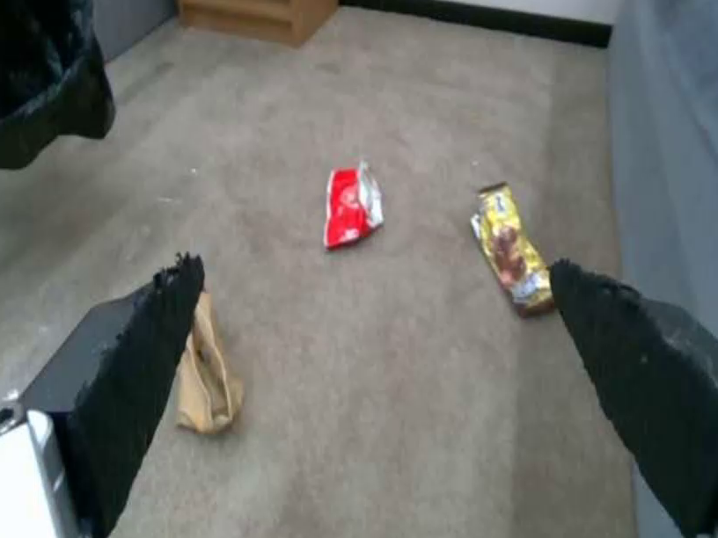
Looking through the camera, the paper bag @ (206, 378) is about 50.4 centimeters away.
Between the red packet @ (352, 206) and the bin @ (0, 61), the object deeper in the scene is the red packet.
The depth at pixel (588, 410) is 55.0 centimeters.
As for the yellow-brown wrapper @ (510, 250) and pixel (200, 350), the farther away is the yellow-brown wrapper @ (510, 250).
